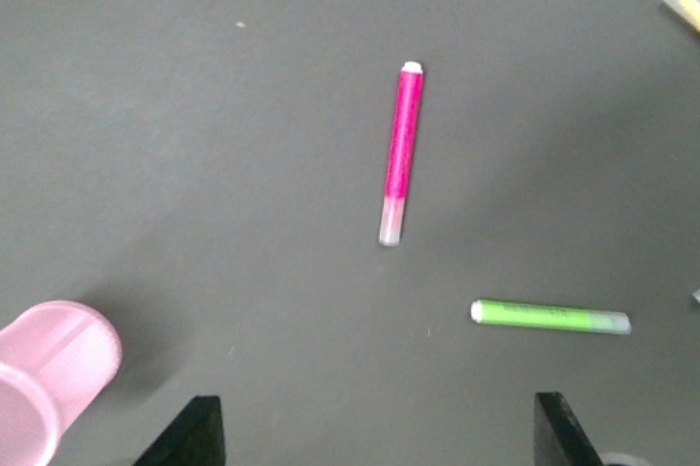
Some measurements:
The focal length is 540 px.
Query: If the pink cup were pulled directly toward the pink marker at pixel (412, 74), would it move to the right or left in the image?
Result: right
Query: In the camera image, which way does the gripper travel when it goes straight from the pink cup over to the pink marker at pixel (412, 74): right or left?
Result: right
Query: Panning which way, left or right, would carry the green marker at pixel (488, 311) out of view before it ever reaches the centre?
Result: left
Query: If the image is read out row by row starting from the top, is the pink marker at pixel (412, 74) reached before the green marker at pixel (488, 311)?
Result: yes
